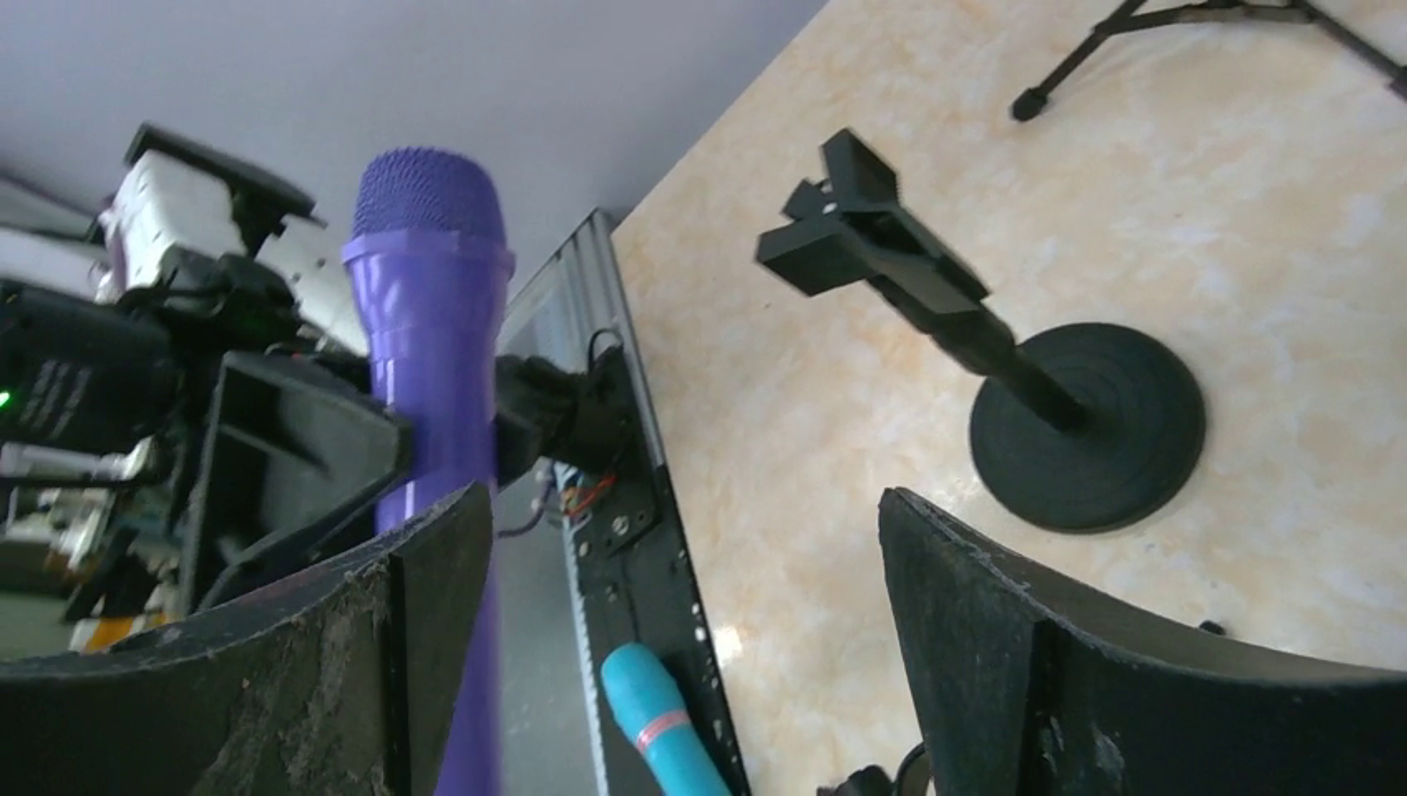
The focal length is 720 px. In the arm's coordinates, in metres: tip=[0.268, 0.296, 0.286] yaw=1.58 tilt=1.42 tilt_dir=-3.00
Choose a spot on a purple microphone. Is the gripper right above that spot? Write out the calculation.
Purple microphone: at (427, 257)
Where the gripper would land: (1091, 660)
Gap right in the image ≈ -0.063 m
Gap up in the image ≈ 0.078 m
Image right, in the arm's axes = (cos(yaw), sin(yaw)) = (cos(1.58), sin(1.58)) = (-0.009, 1.000)
Image up, in the arm's axes = (-sin(yaw), cos(yaw)) = (-1.000, -0.009)
Move = gap right × image right + gap up × image up = -0.063 × (-0.009, 1.000) + 0.078 × (-1.000, -0.009) = (-0.077, -0.064) m
Goal = tip + move = (0.268, 0.296) + (-0.077, -0.064) = (0.191, 0.232) m
Distance to move = √((-0.077)² + (-0.064)²) = 0.100 m
Lined up (within 0.02 m)? 0.100 ≥ 0.02, so no
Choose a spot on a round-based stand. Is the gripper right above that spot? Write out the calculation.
Round-based stand: at (1082, 480)
Where the gripper would land: (1091, 660)
Gap right in the image ≈ 0.020 m
Gap up in the image ≈ 0.080 m
Image right, in the arm's axes = (cos(yaw), sin(yaw)) = (cos(1.58), sin(1.58)) = (-0.009, 1.000)
Image up, in the arm's axes = (-sin(yaw), cos(yaw)) = (-1.000, -0.009)
Move = gap right × image right + gap up × image up = 0.020 × (-0.009, 1.000) + 0.080 × (-1.000, -0.009) = (-0.080, 0.019) m
Goal = tip + move = (0.268, 0.296) + (-0.080, 0.019) = (0.188, 0.315) m
Distance to move = √((-0.080)² + 0.019²) = 0.082 m
Lined up (within 0.02 m)? 0.082 ≥ 0.02, so no
